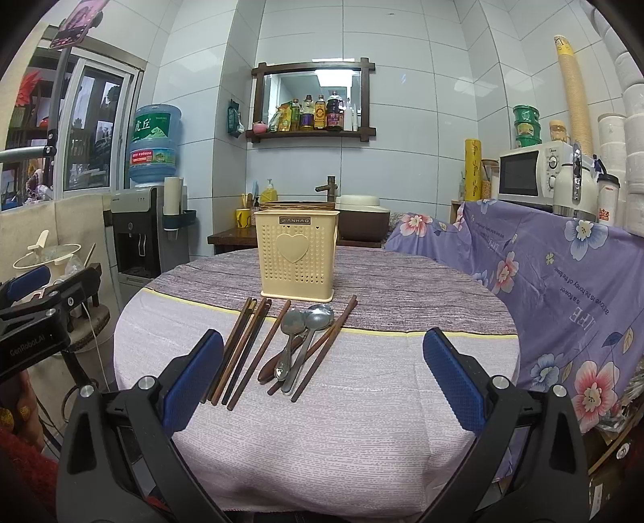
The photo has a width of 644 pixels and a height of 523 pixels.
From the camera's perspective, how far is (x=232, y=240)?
107.9 cm

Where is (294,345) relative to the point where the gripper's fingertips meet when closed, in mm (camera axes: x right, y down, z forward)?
(-37, 71, 167)

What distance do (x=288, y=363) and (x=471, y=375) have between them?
223 millimetres

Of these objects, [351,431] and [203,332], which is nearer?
[351,431]

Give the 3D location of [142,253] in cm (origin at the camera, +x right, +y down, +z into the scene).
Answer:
(-83.7, -3.0, 93.1)

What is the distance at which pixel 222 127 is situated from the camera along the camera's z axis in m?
1.088

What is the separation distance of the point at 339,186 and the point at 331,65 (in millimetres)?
798

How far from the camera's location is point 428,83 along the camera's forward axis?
3.859ft

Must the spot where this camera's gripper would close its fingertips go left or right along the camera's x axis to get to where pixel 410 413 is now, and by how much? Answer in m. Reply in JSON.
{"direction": "right", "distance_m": 0.081}

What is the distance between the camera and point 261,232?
0.419 meters

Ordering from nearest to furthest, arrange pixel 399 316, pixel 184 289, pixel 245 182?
pixel 399 316 < pixel 184 289 < pixel 245 182

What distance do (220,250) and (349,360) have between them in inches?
41.59

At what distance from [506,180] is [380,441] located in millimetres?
1202

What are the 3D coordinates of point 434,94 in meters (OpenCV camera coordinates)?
(0.710, -1.047, 1.191)

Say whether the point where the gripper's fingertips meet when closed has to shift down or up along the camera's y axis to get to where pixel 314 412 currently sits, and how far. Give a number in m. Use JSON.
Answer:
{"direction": "down", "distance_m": 0.104}

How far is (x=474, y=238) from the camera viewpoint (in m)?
1.021

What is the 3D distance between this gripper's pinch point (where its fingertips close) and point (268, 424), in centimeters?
12.8

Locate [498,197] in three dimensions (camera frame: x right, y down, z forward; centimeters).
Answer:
(86.0, -30.3, 95.8)

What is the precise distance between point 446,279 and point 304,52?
1.614 meters

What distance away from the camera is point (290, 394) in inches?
8.66

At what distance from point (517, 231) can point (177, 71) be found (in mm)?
1857

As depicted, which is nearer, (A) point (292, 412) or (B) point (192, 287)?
(A) point (292, 412)

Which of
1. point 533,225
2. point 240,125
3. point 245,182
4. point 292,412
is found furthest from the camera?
point 245,182

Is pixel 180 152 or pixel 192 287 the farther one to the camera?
pixel 180 152

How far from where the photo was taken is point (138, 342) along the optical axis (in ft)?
0.867

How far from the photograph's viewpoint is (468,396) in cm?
6.4

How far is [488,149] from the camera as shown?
1128 mm
